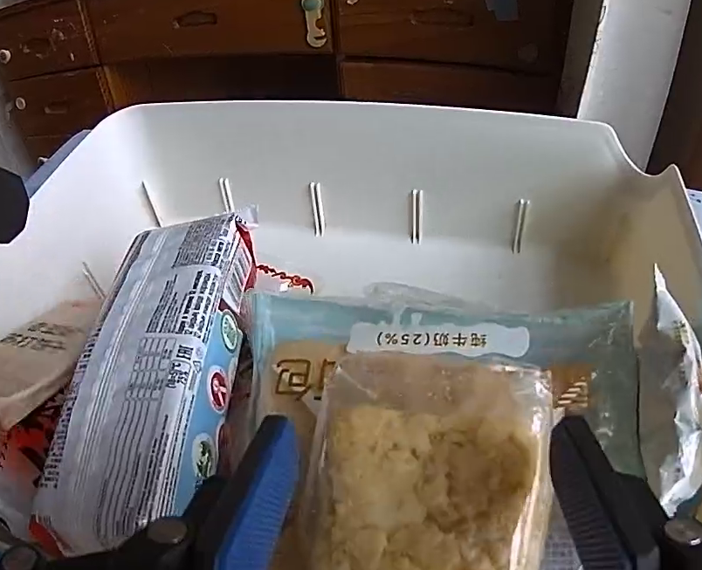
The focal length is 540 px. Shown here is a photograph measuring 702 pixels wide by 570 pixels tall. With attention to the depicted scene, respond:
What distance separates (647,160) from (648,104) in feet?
0.284

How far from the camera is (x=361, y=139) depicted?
10.69 inches

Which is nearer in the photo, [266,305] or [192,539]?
[192,539]

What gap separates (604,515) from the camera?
0.075 m

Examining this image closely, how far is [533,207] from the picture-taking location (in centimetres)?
27.6

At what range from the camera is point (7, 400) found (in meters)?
0.170

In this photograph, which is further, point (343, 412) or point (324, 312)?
point (324, 312)

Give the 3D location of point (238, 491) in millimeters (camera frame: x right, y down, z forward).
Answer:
(-21, 37, 90)

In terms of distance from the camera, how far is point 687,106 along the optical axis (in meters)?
0.503

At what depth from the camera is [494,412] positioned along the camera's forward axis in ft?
0.419

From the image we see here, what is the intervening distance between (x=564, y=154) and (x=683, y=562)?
22.6 centimetres

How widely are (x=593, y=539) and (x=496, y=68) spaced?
749 mm

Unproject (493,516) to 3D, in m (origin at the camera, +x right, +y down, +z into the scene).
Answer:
(0.033, 0.056, 0.116)

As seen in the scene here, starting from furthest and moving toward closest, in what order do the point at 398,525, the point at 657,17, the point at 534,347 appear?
the point at 657,17
the point at 534,347
the point at 398,525

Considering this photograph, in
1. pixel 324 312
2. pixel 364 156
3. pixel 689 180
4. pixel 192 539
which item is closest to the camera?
pixel 192 539

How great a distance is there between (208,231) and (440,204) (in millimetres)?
132

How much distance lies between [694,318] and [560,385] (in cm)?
6.7

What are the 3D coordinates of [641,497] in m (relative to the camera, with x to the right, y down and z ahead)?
(0.048, 0.037, 0.076)

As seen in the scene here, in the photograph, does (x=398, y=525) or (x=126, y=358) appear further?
(x=126, y=358)

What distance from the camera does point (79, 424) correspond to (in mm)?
160

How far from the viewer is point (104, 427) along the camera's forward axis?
15.9 centimetres

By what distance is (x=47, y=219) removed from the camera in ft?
0.806

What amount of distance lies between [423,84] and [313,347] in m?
0.677
